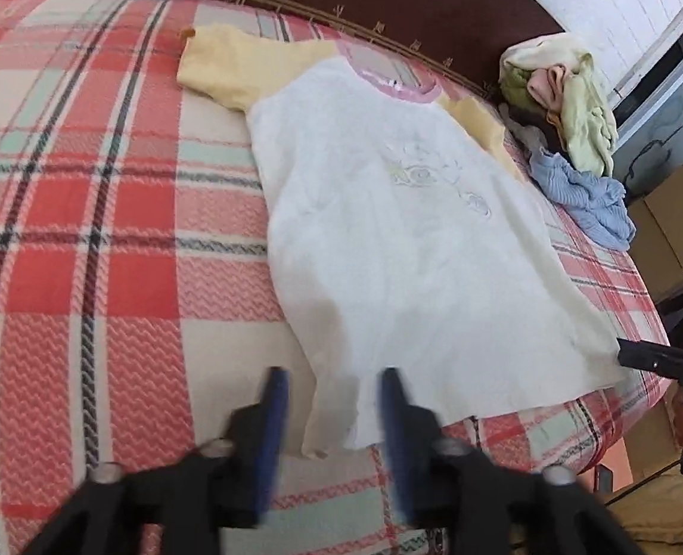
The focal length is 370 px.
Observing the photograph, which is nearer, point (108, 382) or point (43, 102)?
point (108, 382)

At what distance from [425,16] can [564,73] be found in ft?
0.81

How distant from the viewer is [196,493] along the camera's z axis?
0.06m

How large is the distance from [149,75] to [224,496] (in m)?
0.28

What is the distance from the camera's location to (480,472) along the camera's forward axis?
6.8 centimetres

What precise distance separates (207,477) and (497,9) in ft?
2.28

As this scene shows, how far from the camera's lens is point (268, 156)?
224 millimetres

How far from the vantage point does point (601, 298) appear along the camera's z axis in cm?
37.8

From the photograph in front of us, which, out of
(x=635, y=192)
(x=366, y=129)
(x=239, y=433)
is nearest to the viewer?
(x=239, y=433)

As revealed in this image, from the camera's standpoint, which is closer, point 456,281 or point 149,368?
point 149,368

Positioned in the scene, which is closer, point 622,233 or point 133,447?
point 133,447

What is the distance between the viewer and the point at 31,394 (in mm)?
92

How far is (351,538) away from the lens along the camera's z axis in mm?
120

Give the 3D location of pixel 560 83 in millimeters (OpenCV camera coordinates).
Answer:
(361, -320, 462)

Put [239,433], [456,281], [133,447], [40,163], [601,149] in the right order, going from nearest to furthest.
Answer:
[239,433] → [133,447] → [40,163] → [456,281] → [601,149]

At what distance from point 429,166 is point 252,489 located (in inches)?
11.77

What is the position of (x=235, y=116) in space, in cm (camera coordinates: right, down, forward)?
(-7.4, -11.4, 23.4)

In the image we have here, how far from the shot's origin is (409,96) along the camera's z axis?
1.329ft

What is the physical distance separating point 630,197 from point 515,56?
3.344 feet

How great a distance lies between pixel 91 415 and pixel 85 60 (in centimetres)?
26.4

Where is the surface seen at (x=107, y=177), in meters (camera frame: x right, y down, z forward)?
(-0.122, -0.053, 0.160)

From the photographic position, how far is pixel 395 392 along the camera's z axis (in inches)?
4.19

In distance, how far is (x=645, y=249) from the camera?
101.2cm
